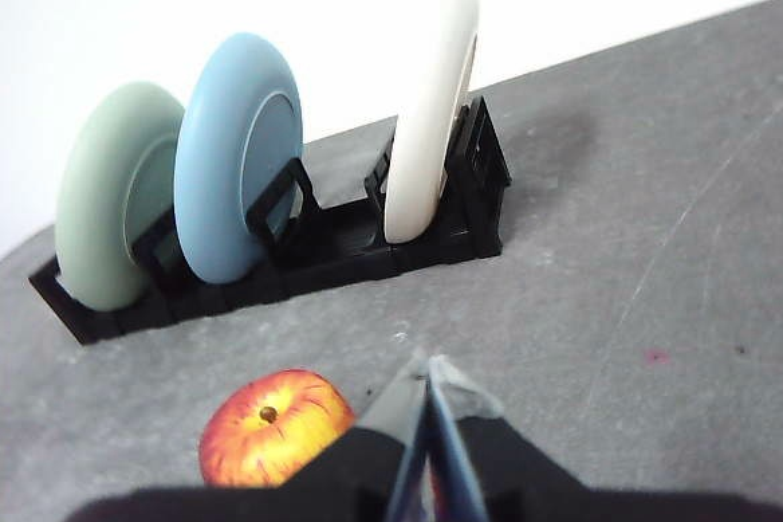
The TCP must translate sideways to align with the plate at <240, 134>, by 13 centimeters left.
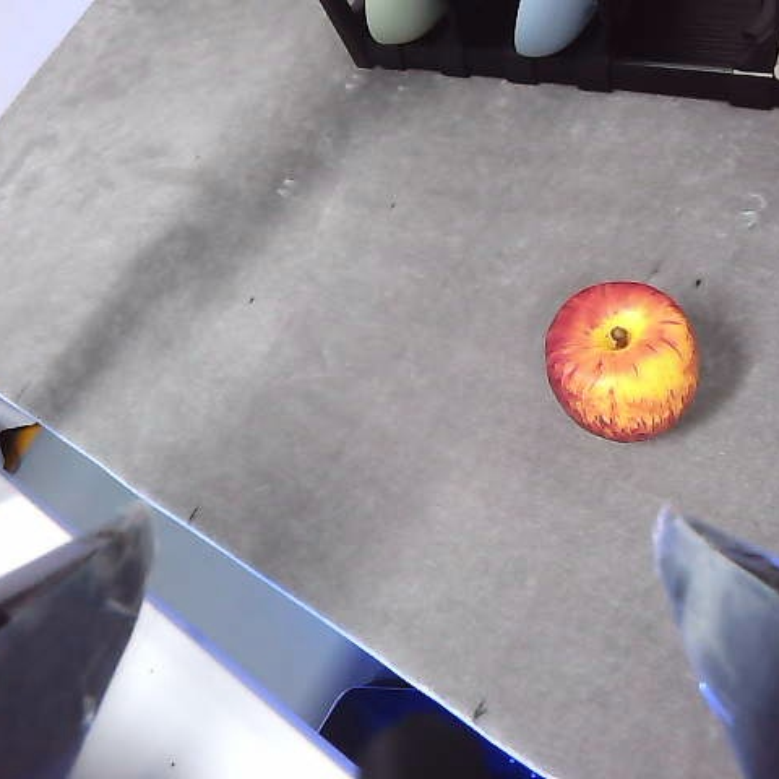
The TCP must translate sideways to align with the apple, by 9 centimeters right.
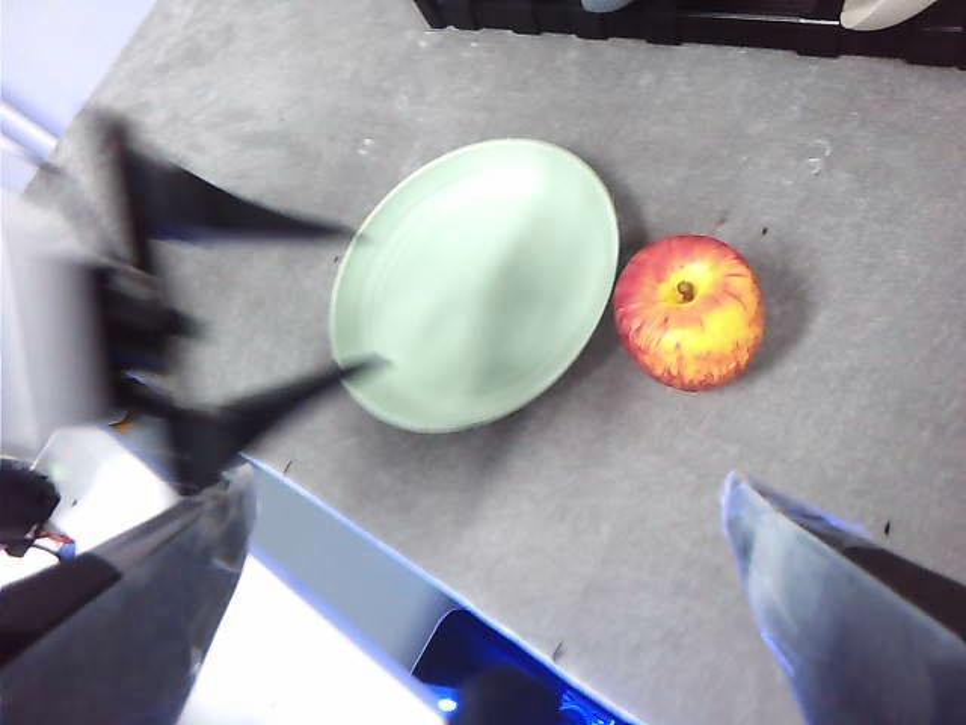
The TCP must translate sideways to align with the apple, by 9 centimeters right.
